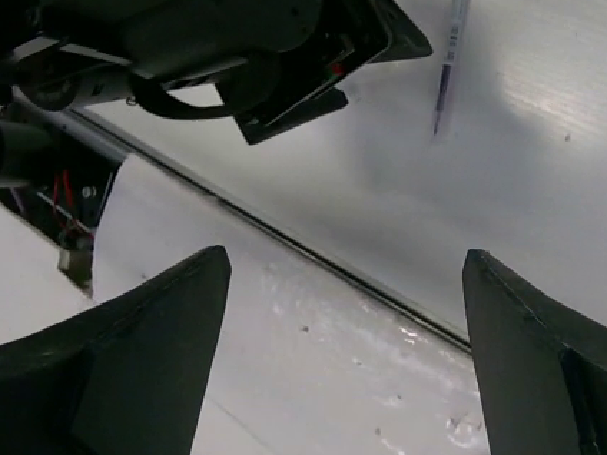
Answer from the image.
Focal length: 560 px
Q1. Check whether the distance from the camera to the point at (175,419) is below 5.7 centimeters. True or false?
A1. False

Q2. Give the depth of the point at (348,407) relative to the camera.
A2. 40.2 centimeters

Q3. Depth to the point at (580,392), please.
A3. 6.5 centimeters

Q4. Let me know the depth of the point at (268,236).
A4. 43.6 centimeters

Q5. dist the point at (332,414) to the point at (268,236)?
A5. 13.7 centimeters

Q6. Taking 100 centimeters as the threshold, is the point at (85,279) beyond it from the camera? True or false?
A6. False

